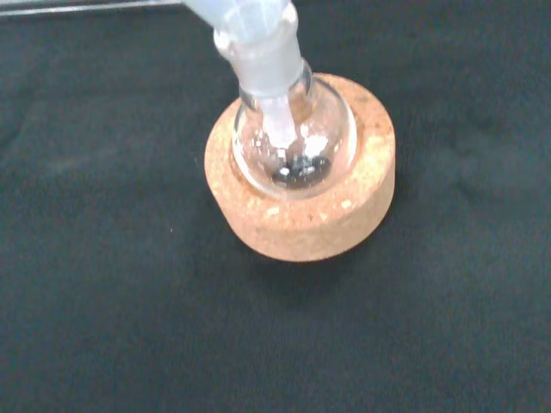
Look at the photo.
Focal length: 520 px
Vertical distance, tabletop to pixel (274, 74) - 7.9 cm
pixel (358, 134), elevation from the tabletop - 3.1 cm
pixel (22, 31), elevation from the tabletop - 0.0 cm
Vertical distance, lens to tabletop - 19.7 cm
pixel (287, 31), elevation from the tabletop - 9.1 cm
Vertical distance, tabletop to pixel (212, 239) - 0.0 cm
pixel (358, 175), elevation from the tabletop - 3.1 cm
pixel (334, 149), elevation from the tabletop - 3.9 cm
